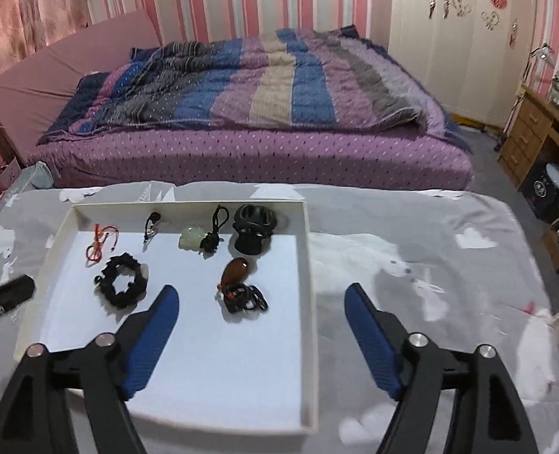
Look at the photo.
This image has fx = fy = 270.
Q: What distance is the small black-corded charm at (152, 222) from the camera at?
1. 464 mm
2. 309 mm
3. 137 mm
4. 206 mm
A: 2
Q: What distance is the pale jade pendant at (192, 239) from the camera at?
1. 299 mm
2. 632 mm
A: 1
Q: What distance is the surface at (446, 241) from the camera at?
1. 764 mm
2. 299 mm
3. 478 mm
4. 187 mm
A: 2
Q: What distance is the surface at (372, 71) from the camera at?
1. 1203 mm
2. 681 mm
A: 1
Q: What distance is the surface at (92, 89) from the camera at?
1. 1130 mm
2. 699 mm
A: 1
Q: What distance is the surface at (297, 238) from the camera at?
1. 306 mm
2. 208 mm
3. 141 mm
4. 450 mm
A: 1
